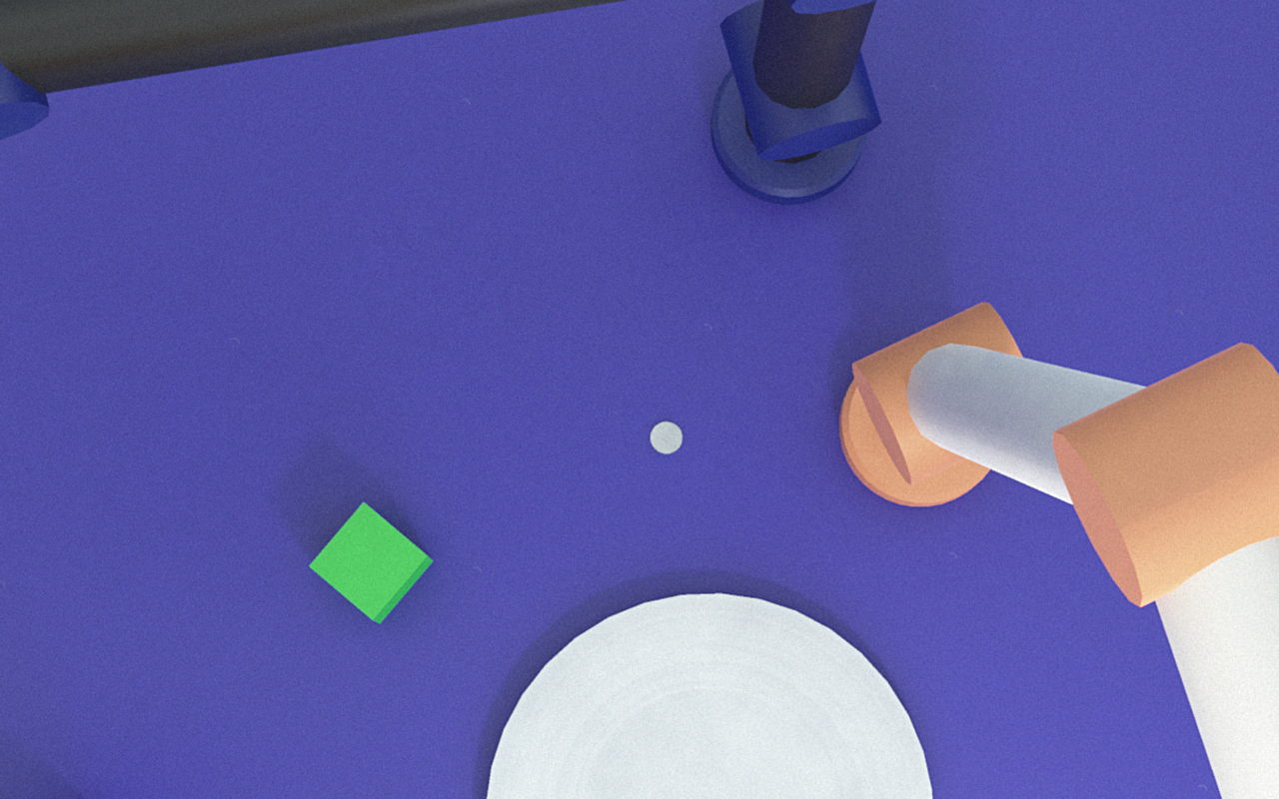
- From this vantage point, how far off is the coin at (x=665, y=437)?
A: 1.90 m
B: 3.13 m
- A: 1.90 m
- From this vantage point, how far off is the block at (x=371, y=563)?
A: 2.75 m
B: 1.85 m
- B: 1.85 m
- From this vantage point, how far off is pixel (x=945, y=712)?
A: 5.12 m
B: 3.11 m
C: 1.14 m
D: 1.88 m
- D: 1.88 m
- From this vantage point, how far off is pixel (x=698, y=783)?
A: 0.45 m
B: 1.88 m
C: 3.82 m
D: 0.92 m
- B: 1.88 m
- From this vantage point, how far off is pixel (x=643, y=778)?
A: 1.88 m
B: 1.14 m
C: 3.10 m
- A: 1.88 m
